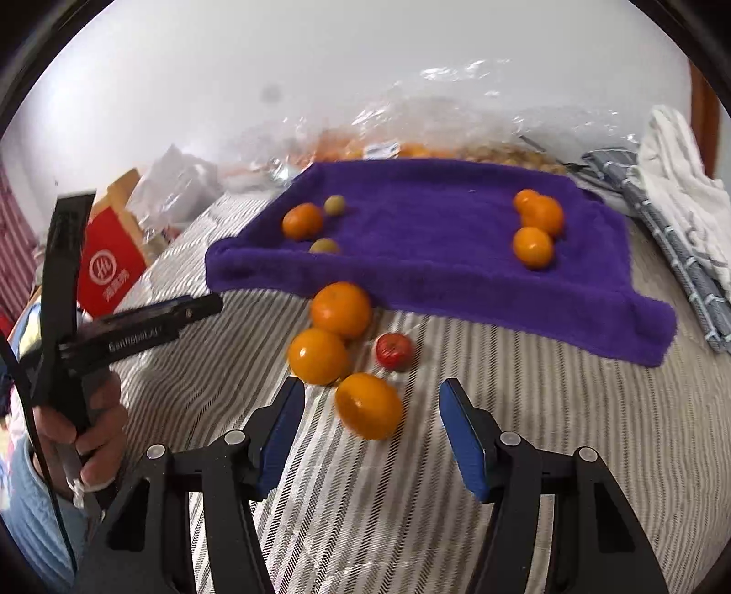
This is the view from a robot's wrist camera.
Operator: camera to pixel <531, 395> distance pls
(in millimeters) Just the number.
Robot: 138
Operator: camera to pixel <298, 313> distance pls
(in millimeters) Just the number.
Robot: 211
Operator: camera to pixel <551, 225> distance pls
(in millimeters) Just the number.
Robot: 194
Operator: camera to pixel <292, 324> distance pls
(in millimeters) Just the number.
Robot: 205
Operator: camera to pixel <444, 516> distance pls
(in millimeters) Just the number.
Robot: 104
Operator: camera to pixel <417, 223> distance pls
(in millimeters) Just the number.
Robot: 260
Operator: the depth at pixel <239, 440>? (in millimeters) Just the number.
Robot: 71
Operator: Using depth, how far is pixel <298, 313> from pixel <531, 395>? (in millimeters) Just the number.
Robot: 171
